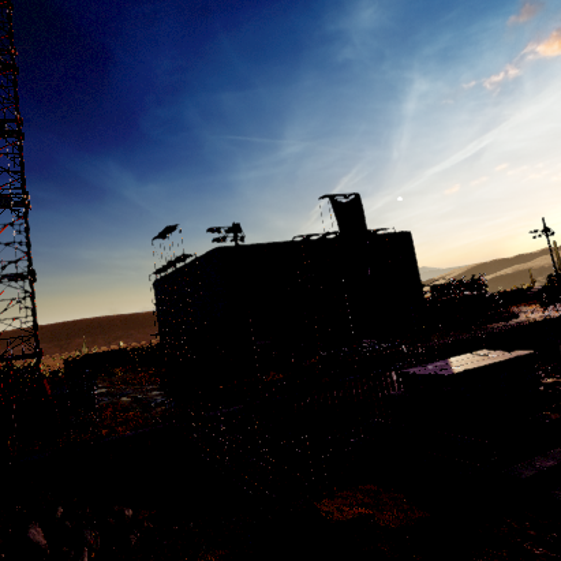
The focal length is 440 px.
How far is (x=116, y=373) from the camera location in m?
51.5

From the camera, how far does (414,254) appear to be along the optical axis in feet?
170

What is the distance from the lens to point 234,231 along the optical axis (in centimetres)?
2853

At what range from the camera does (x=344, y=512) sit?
476 inches

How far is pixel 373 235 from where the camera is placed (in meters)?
49.4
